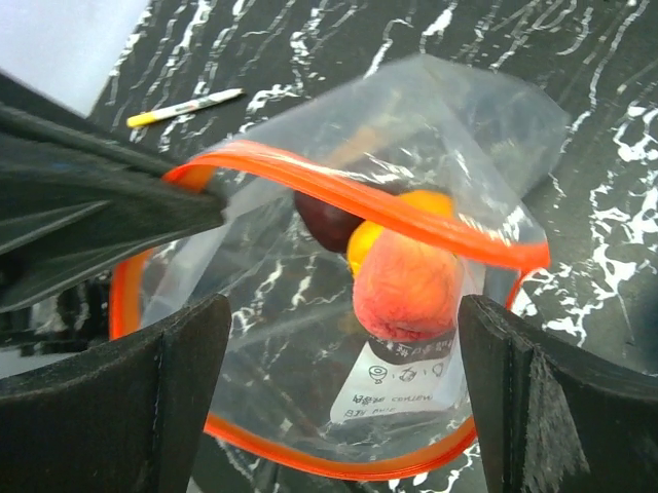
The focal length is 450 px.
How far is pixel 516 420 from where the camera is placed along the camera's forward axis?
0.089 m

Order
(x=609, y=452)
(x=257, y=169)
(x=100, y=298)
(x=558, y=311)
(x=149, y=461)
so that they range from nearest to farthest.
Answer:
(x=609, y=452), (x=149, y=461), (x=257, y=169), (x=558, y=311), (x=100, y=298)

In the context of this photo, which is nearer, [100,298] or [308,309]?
[308,309]

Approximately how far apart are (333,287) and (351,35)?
0.774 feet

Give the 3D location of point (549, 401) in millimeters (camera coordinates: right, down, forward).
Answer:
(39, 27, 74)

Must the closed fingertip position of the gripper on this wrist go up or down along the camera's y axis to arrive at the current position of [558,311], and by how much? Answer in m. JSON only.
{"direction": "down", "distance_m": 0.027}

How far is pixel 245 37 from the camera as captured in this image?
487mm

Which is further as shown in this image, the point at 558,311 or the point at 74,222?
the point at 558,311

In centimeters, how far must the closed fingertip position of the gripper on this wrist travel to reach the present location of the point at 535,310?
21.1

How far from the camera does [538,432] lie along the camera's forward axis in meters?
0.079

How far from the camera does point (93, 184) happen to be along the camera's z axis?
0.135m

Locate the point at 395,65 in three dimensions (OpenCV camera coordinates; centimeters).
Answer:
(5.9, -16.0, 39.0)

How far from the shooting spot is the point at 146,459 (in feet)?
0.306

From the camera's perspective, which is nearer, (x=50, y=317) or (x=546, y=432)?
(x=546, y=432)

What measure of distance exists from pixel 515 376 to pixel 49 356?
1.391 feet

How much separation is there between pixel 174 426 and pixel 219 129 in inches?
16.57

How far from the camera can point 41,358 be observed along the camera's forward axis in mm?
404

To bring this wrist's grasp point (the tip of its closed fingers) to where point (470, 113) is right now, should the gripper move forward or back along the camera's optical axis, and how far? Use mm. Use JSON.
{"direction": "forward", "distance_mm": 197}

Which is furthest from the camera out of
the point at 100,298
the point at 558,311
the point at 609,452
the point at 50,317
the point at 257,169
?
the point at 100,298

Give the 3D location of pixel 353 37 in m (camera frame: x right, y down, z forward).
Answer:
(0.024, -0.196, 0.417)

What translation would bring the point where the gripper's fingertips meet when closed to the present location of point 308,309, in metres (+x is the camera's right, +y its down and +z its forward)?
(-0.022, 0.037, 0.248)

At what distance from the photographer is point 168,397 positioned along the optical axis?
0.103 m

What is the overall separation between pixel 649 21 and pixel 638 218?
0.465 ft

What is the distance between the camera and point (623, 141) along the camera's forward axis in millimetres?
290

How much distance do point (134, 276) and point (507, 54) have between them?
0.315m

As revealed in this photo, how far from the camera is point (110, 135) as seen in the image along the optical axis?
145mm

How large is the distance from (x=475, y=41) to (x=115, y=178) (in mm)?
321
